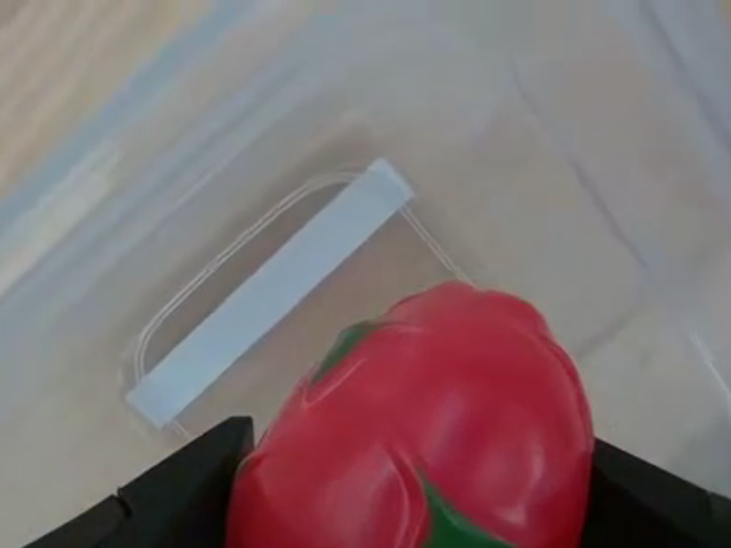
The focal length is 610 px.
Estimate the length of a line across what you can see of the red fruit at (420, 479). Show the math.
Actual size ≈ 4.7 cm
Edges: (237, 479), (587, 479)
Apparent size = 587 - 237 = 350 px
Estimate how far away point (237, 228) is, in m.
0.14
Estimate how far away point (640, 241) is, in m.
0.15
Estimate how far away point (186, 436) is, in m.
0.15
